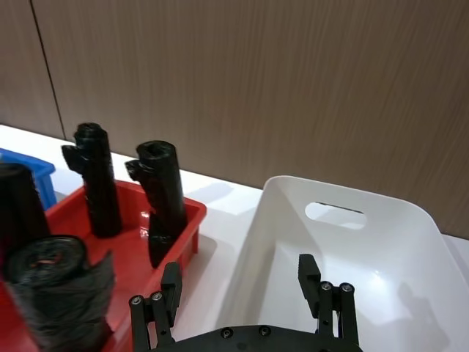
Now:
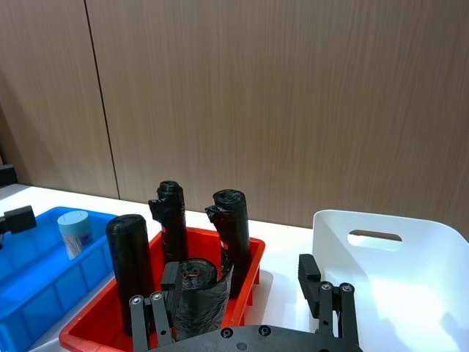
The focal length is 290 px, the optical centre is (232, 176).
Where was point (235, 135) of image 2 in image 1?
[193, 74]
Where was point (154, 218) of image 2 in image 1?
[71, 168]
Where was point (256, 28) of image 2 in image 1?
out of view
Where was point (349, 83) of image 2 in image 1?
[335, 17]
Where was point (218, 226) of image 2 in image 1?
[143, 186]
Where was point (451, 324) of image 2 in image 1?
[400, 315]
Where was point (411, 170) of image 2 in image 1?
[393, 136]
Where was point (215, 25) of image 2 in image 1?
out of view
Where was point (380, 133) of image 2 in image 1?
[364, 88]
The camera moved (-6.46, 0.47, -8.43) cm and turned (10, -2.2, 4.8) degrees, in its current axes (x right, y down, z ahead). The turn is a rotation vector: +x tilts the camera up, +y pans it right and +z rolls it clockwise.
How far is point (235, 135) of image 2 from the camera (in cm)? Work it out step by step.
Same point in image 1: (193, 74)
Lens distortion: small
With the camera's turn undone = (193, 74) rotated by (-10, 2.2, -4.8) degrees = (200, 131)
Disparity in x = 200 - 235 = -35 px
Pixels from centre = 200 - 232 = -32 px
Depth = (focal length * move right - pixels from centre * move ahead) / disparity = (290 * (-6.46) - (-32) * (-8.43)) / (-35) = (-1873.4 - 269.76) / (-35) = -2143.16 / (-35) = 61.2 cm
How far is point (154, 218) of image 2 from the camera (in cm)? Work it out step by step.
Same point in image 1: (71, 168)
Lens distortion: small
With the camera's turn undone = (71, 168) rotated by (-10, 2.2, -4.8) degrees = (85, 232)
Disparity in x = 85 - 154 = -69 px
Pixels from centre = 85 - 232 = -147 px
Depth = (focal length * move right - pixels from centre * move ahead) / disparity = (290 * (-6.46) - (-147) * (-8.43)) / (-69) = (-1873.4 - 1239.21) / (-69) = -3112.61 / (-69) = 45.1 cm
